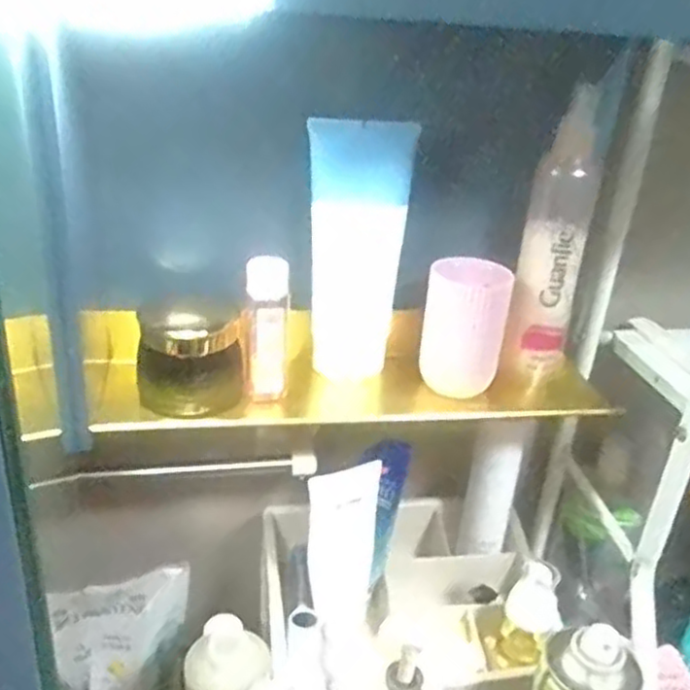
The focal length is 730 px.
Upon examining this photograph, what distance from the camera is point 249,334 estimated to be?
502mm

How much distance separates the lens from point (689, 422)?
19.02 inches

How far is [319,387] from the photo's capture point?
1.937ft

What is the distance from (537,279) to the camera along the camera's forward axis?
1.761 ft

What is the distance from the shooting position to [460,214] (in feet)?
1.80

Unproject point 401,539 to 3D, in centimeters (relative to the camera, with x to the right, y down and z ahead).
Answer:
(5.4, 18.5, 68.9)

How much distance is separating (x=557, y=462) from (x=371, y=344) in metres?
0.24

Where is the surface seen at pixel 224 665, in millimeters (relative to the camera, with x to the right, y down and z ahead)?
(-85, 225, 511)

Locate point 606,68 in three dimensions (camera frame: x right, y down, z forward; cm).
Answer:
(17.4, -18.3, 48.3)

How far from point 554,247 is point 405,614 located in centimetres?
31.5

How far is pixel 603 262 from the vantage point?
58.9 centimetres

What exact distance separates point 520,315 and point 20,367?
1.250 feet

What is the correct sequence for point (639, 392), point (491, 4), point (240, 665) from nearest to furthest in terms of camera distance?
point (491, 4) < point (240, 665) < point (639, 392)

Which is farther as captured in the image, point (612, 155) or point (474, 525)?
point (474, 525)

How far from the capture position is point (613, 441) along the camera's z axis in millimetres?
691

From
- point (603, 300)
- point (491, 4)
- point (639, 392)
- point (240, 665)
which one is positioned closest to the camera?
point (491, 4)

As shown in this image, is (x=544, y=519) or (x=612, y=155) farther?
(x=544, y=519)

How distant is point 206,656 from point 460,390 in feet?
0.87

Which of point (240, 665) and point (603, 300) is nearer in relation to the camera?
point (240, 665)

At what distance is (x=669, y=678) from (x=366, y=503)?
35.0 cm

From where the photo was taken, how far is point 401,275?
0.57m

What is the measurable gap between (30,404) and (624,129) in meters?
0.50

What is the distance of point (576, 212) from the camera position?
52.8 centimetres
